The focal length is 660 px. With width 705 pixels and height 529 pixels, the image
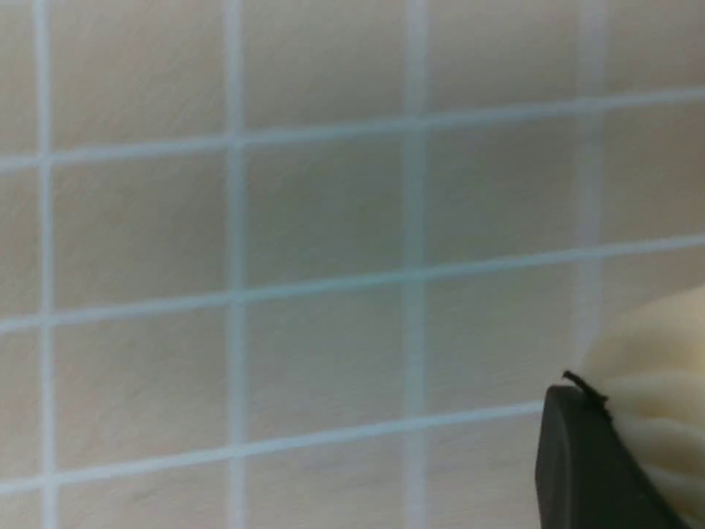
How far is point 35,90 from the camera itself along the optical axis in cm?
19.4

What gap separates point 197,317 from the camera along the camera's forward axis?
192 mm

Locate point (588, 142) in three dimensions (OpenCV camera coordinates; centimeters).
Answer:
(7.2, -3.7, 20.1)

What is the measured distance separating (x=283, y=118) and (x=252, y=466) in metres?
0.101

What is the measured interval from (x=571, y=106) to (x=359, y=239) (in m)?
0.077

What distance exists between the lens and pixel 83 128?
19.4 centimetres

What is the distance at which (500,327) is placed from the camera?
0.196m

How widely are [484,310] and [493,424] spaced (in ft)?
0.111

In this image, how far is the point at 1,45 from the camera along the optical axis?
194mm

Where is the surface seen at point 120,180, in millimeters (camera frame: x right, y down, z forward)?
(-66, -24, 194)

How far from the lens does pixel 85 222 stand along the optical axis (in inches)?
7.58

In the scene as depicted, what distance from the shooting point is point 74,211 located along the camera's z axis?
0.193m

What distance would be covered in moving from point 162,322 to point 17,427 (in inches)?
1.88

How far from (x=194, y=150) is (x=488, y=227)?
0.089m

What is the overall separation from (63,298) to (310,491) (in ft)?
0.290

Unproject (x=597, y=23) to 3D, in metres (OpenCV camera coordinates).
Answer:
(0.075, -0.074, 0.203)

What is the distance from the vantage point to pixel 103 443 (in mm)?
189

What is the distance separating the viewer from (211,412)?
19.1cm
